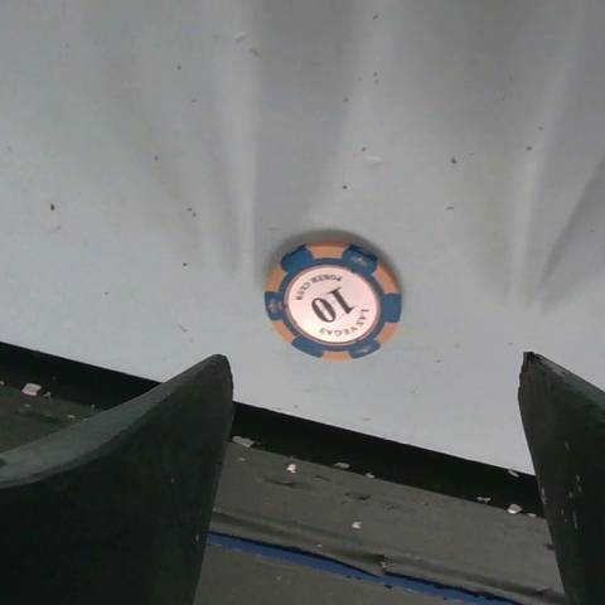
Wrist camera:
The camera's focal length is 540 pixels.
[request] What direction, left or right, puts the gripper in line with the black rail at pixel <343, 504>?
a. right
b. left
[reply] b.
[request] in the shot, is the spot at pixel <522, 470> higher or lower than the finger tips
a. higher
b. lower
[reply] b.
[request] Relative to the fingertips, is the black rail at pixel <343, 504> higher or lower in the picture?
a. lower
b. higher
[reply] a.
